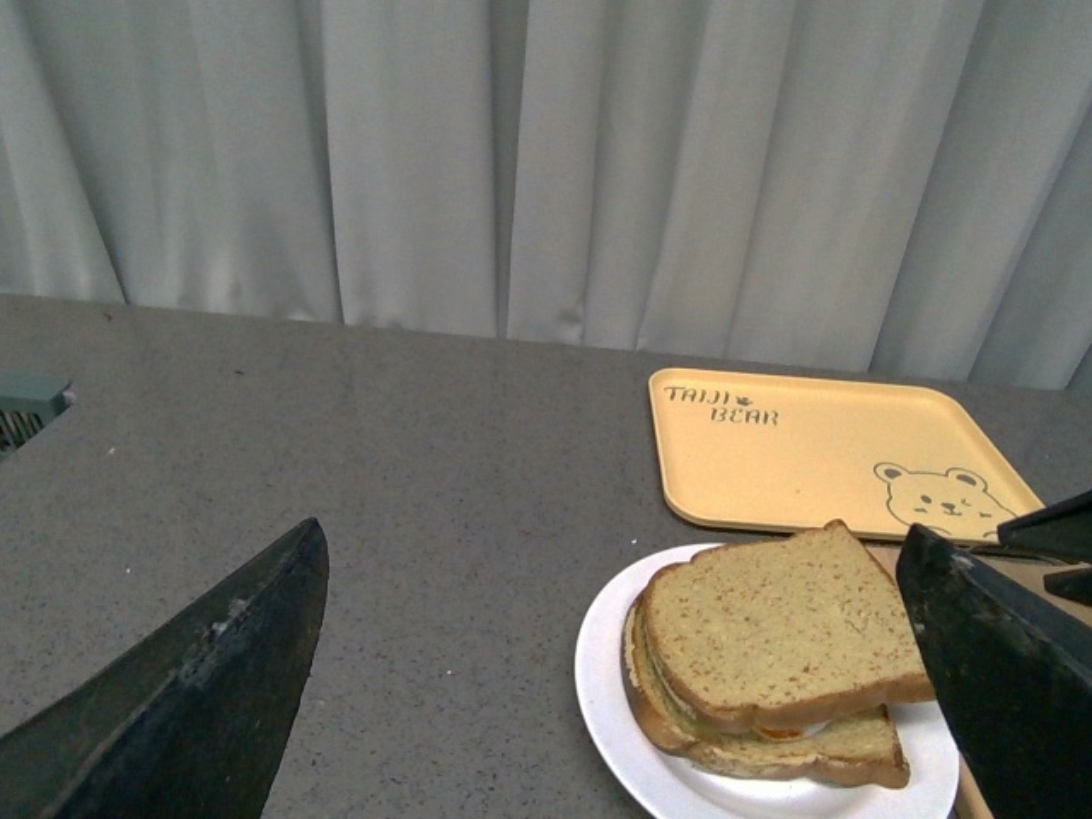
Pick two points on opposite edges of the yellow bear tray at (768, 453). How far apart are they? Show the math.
Physical size ≈ 31.2 cm
Edges: (658, 444), (1015, 472)
Apparent size = sqrt((1015 - 658)^2 + (472 - 444)^2) = 358 px
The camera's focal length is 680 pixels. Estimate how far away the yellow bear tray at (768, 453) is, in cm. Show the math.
Depth = focal length * physical size / apparent size = 680 * 31.2 / 358 = 59.3 cm
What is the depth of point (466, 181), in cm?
66.5
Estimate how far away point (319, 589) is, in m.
0.096
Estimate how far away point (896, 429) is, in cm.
65.4
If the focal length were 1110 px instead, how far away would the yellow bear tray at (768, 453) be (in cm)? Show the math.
Depth = focal length * physical size / apparent size = 1110 * 31.2 / 358 = 96.7 cm
